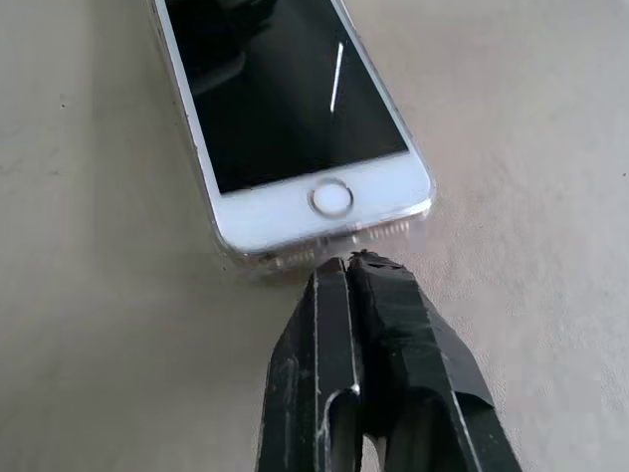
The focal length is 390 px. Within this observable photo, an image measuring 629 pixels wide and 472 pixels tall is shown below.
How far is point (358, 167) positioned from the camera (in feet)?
0.339

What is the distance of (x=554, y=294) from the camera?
0.380ft

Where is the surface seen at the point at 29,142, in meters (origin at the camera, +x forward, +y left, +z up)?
(0.113, 0.084, 0.027)

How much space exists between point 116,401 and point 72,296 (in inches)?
1.14

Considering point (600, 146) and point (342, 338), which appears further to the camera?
point (600, 146)

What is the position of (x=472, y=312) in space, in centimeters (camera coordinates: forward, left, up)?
(11.0, -4.4, -2.1)

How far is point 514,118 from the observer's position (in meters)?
0.140

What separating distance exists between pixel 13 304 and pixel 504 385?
0.127 m

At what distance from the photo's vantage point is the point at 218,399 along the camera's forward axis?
9.1 centimetres

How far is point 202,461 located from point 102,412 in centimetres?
2.6

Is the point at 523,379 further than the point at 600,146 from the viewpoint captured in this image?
No

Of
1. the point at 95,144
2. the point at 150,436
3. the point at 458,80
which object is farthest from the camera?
the point at 458,80

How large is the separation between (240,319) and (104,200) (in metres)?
0.051

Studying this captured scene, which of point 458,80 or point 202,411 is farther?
point 458,80

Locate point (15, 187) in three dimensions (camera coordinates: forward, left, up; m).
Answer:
(0.107, 0.084, 0.014)

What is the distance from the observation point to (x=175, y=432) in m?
0.088

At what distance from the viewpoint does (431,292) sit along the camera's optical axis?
111 millimetres

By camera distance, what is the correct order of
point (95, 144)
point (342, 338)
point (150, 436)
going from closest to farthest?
point (342, 338)
point (150, 436)
point (95, 144)

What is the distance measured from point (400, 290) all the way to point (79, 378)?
0.254ft

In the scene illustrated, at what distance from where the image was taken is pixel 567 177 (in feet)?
0.437

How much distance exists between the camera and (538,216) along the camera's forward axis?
126mm

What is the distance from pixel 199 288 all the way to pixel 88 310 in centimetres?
2.8

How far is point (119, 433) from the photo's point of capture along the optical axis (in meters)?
0.087
